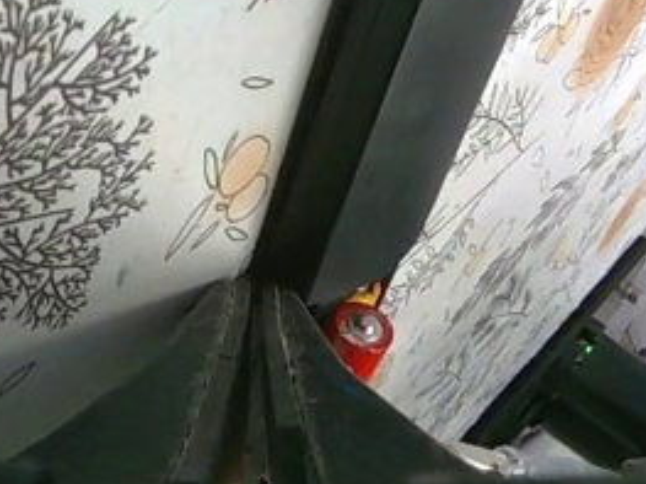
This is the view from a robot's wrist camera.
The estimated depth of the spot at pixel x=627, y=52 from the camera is 27.8 cm.
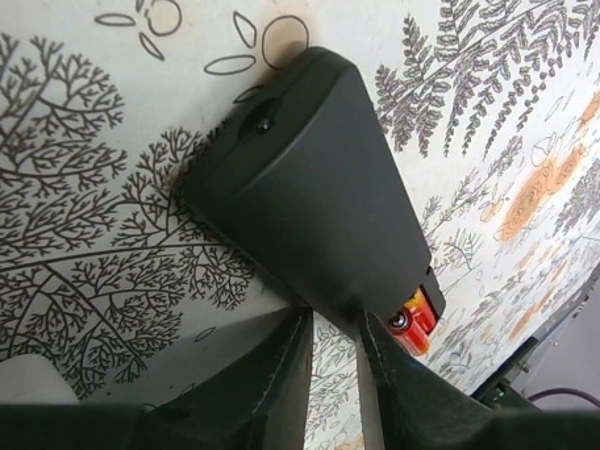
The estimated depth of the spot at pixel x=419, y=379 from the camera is 8.9 cm.
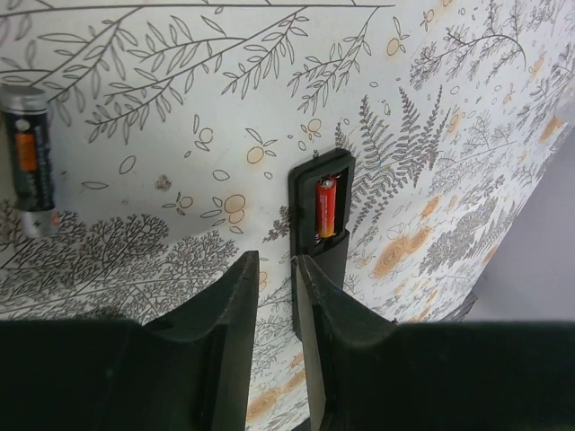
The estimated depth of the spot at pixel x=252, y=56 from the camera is 12.7 cm.
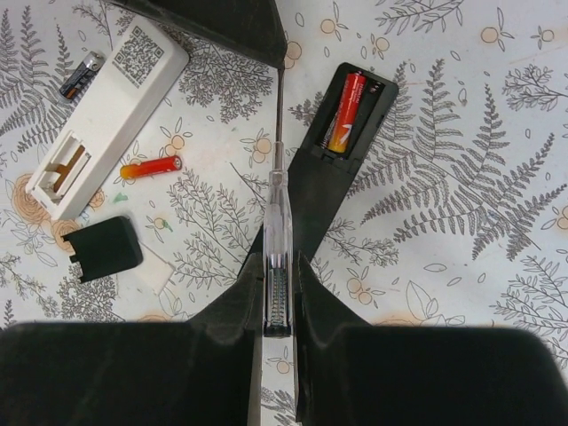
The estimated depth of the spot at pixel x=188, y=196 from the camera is 23.9 cm.
